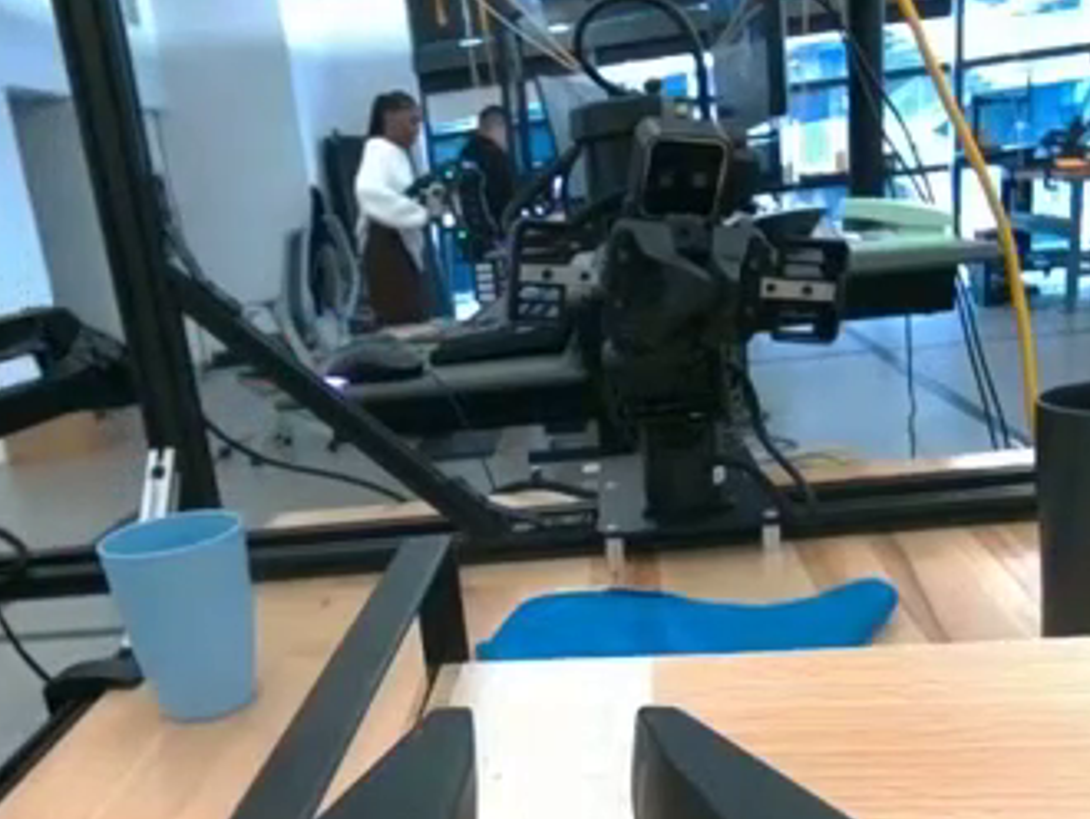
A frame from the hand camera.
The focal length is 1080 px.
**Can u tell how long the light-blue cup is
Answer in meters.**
0.117 m.

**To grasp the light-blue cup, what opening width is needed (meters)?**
Approximately 0.066 m.

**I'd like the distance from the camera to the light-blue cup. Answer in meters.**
0.554 m or so.

